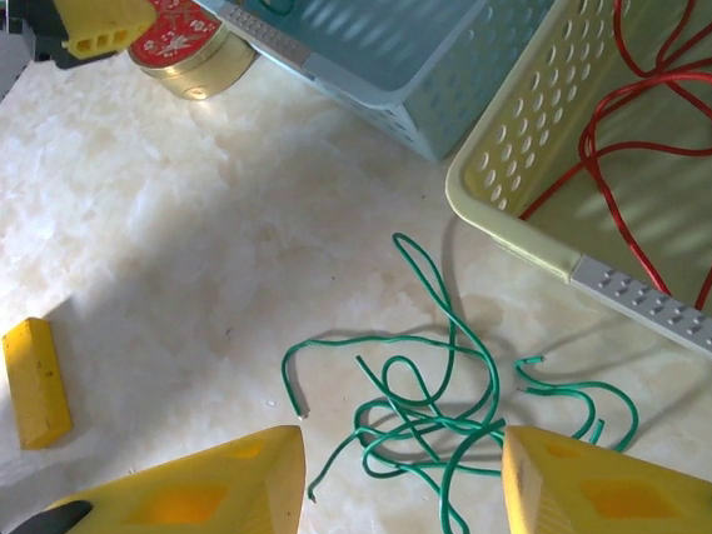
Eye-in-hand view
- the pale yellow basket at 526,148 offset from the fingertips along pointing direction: 7.1 in.
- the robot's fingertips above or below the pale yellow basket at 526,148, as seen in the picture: Below.
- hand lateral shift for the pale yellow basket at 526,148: 2.5 in right.
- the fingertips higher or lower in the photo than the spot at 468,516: Higher.
